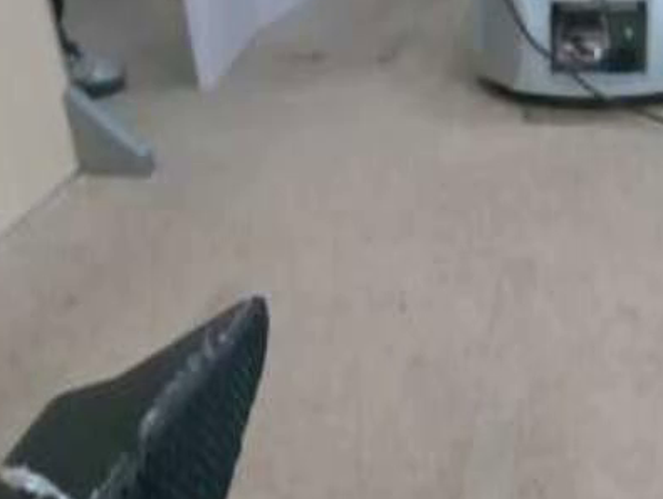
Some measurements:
Question: Tell me if the spot at (615,165) is beyond 7 ft from the camera.
[A] Yes [B] No
Answer: [B]

Question: Judging from the image, how far is the spot at (591,135) from the spot at (109,86)?
[A] 2.3 ft [B] 1.4 ft [C] 5.7 ft [D] 3.6 ft
Answer: [D]

Question: Checking: how far is the spot at (109,86) from my camera right now?
[A] 6.5 ft [B] 4.0 ft
Answer: [A]

Question: What's the spatial distance between the spot at (287,336) and the spot at (57,108)?
[A] 2.4 ft [B] 3.7 ft [C] 5.6 ft [D] 1.6 ft
Answer: [A]

